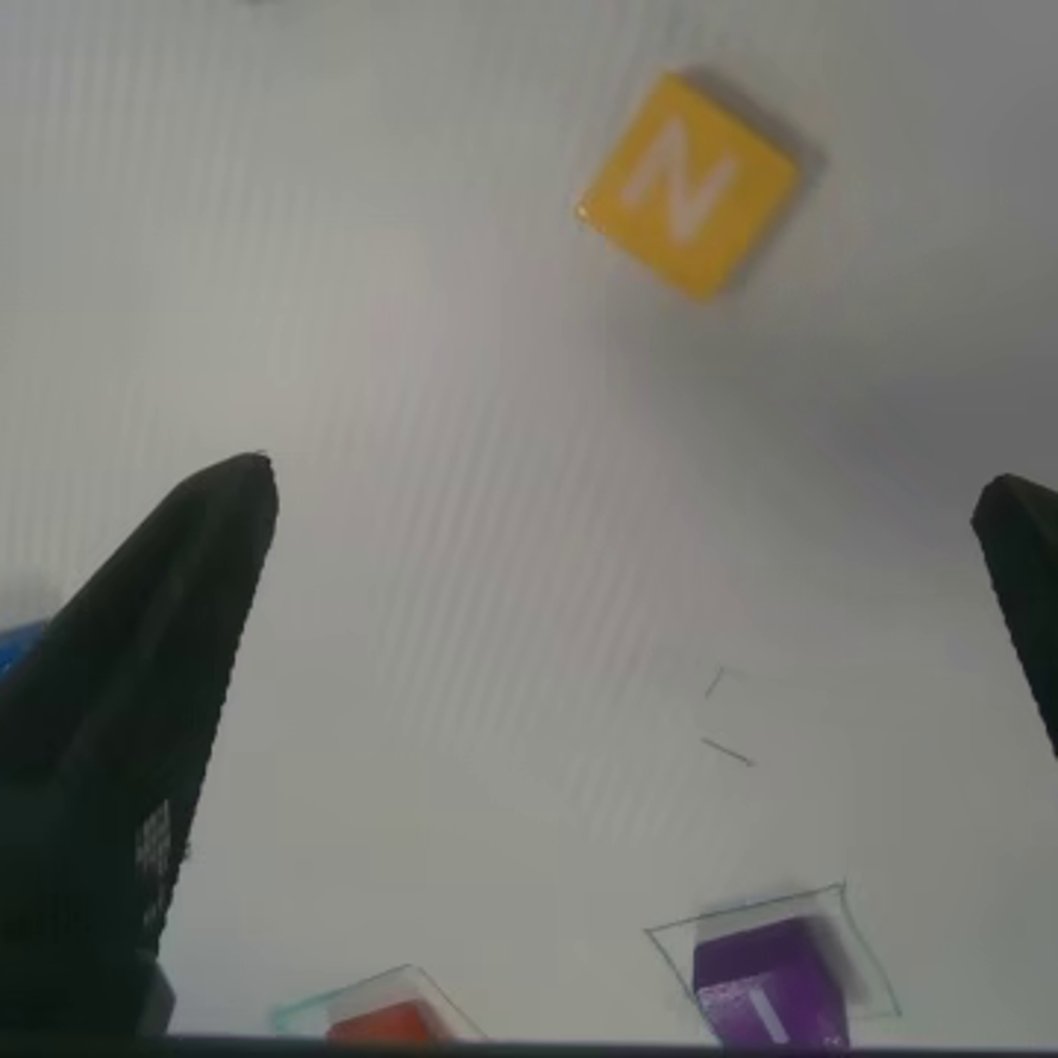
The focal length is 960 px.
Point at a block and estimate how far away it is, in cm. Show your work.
Pixel: (692, 186)
Opposite edges: (620, 141), (759, 240)
Apparent size = √((759 − 620)² + (240 − 141)²) = 171 px
Actual size ≈ 3.0 cm
Depth = focal length × actual size / apparent size = 960 × 3.0 / 171 = 16.8 cm
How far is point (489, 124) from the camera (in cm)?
18.6
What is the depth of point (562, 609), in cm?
22.1
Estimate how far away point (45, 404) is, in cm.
22.5
